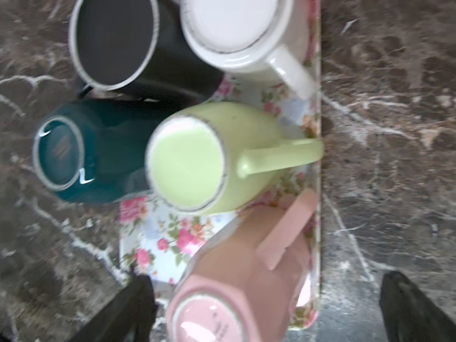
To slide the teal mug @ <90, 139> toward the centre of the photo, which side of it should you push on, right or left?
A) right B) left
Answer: B)
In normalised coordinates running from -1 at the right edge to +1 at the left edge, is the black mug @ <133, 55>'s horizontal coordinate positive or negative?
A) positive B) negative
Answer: A)
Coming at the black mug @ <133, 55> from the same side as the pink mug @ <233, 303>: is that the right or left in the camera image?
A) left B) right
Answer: B)
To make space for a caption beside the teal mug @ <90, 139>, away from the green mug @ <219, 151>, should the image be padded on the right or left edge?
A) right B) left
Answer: B)
